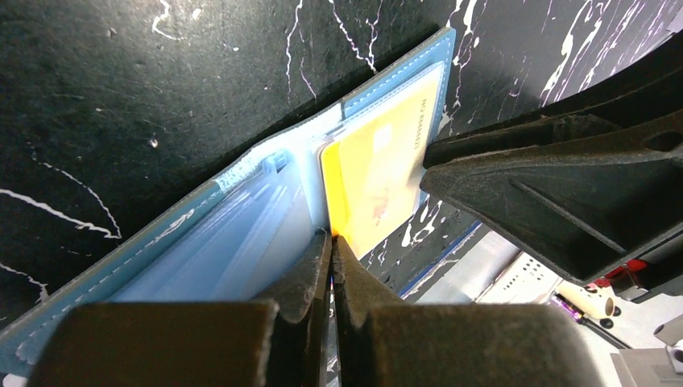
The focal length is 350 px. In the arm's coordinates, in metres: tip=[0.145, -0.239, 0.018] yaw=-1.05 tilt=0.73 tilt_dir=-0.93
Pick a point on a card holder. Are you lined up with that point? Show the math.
Card holder: pixel (105, 281)
Spot straight below the gripper: (322, 231)
Error right in the picture ≈ -0.072 m
Error up in the picture ≈ 0.044 m (measured in the arm's xy plane; from this camera angle, the point appears below the landing spot)
Picture right, in the arm's axes = (cos(yaw), sin(yaw)) = (cos(-1.05), sin(-1.05)) = (0.498, -0.867)
Picture up, in the arm's axes = (-sin(yaw), cos(yaw)) = (0.867, 0.498)
Move = error right * picture right + error up * picture up = -0.072 * (0.498, -0.867) + 0.044 * (0.867, 0.498) = (0.002, 0.084) m
Goal = tip + move = (0.145, -0.239) + (0.002, 0.084) = (0.147, -0.155) m
Distance to move = sqrt(0.002^2 + 0.084^2) = 0.084 m
Lined up (within 0.02 m)? 0.084 >= 0.02, so no
